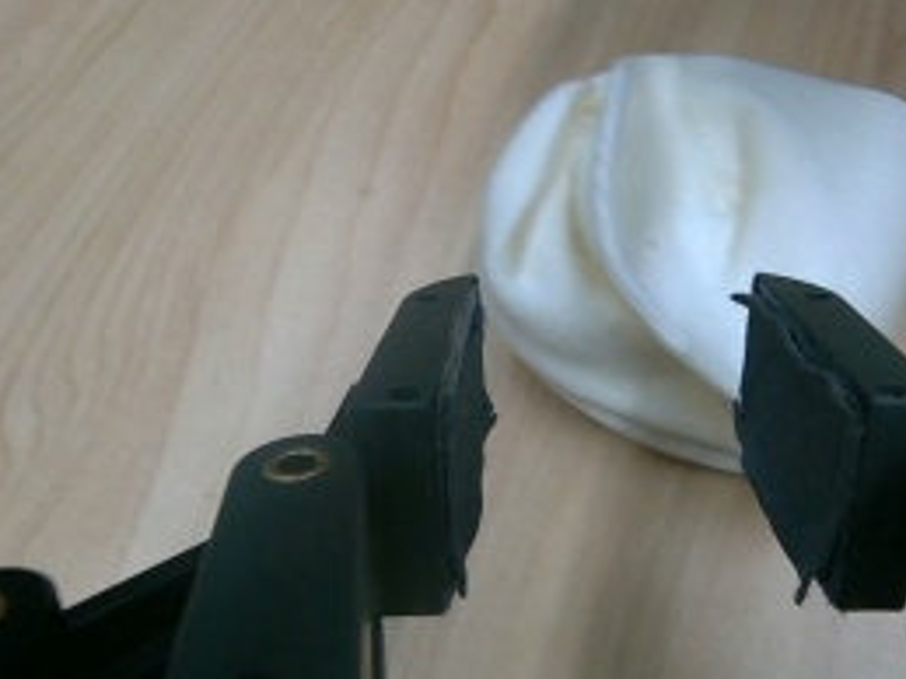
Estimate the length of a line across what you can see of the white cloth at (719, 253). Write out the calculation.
Real size ≈ 7.8 cm
Edge pixels: (495, 179), (897, 313)
Apparent size = √((897 − 495)² + (313 − 179)²) = 424 px
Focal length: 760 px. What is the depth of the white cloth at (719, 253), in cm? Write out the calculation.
Depth = focal length × real size ÷ apparent size = 760 × 7.8 ÷ 424 = 14.0 cm
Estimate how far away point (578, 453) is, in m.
0.15
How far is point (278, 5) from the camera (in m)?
0.22
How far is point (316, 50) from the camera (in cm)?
21.1
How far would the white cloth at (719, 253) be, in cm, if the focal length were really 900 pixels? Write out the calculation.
Depth = focal length × real size ÷ apparent size = 900 × 7.8 ÷ 424 = 16.6 cm
